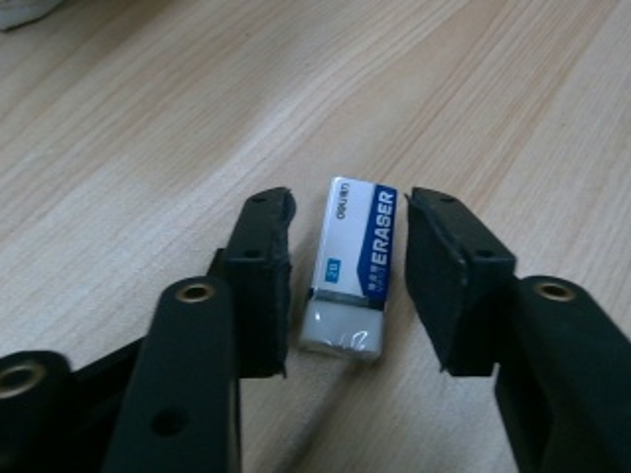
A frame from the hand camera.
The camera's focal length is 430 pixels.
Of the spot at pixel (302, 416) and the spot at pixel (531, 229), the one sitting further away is the spot at pixel (531, 229).
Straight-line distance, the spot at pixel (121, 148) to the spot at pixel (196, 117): 2.3 centimeters.
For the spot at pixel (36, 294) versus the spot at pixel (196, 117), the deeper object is the spot at pixel (196, 117).
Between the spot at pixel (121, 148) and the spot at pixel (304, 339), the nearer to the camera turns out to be the spot at pixel (304, 339).
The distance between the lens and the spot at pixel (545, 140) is 13.5 centimeters.
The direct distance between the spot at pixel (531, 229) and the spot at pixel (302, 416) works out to 8.1 centimeters.
